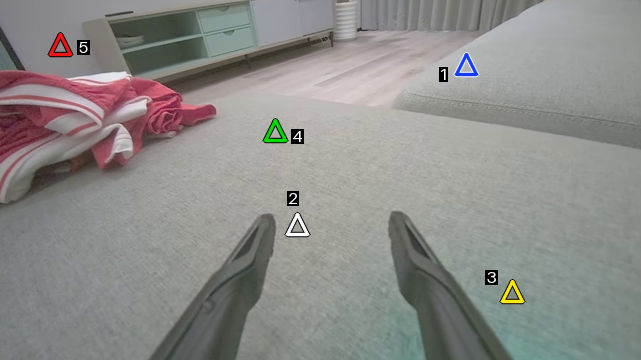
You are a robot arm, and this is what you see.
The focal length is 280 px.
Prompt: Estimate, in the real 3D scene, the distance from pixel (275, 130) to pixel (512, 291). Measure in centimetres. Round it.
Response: 23

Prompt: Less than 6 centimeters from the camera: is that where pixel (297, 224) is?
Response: no

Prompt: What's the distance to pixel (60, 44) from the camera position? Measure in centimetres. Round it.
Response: 171

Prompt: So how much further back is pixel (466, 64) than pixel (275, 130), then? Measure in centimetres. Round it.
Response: 22

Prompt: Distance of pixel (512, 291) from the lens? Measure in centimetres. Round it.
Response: 10

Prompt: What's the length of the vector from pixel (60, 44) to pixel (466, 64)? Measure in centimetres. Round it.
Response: 225

